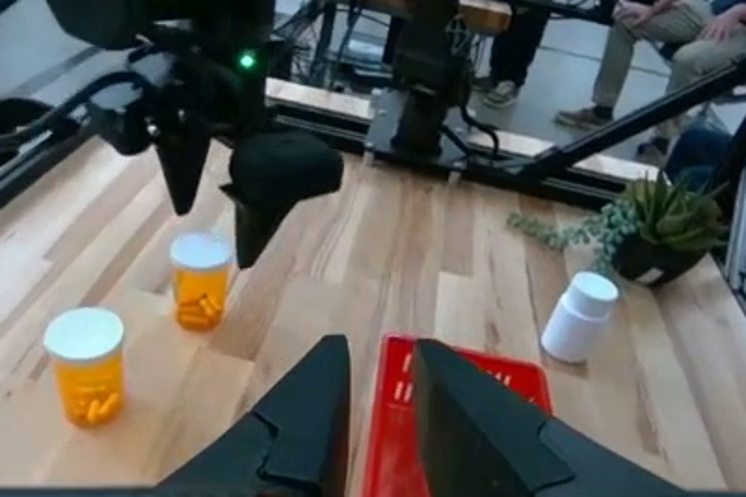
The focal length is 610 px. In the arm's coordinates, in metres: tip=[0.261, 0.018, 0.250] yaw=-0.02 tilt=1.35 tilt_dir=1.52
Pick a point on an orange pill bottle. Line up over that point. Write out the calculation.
Orange pill bottle: at (82, 335)
Spot straight below the gripper: below the image
Error right in the image ≈ -0.135 m
Error up in the image ≈ 0.194 m
Image right, in the arm's axes = (cos(yaw), sin(yaw)) = (cos(-0.02), sin(-0.02)) = (1.000, -0.020)
Image up, in the arm's axes = (-sin(yaw), cos(yaw)) = (0.020, 1.000)
Move = error right · image right + error up · image up = -0.135 · (1.000, -0.020) + 0.194 · (0.020, 1.000) = (-0.131, 0.197) m
Target = tip + move = (0.261, 0.018) + (-0.131, 0.197) = (0.130, 0.215) m
Distance to move = √((-0.131)² + 0.197²) = 0.237 m
Lined up before moving (within 0.02 m)? 0.237 ≥ 0.02, so no
